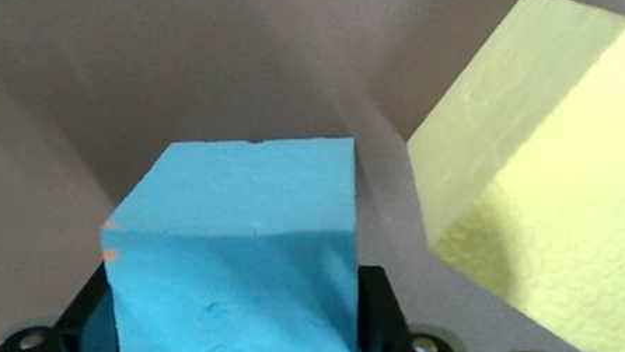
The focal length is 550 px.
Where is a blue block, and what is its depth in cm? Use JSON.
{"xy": [230, 247], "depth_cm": 12.5}
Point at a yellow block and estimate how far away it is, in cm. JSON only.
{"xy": [566, 160], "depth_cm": 10.5}
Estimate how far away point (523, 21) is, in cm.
14.5
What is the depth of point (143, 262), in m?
0.129
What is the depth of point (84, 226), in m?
0.200
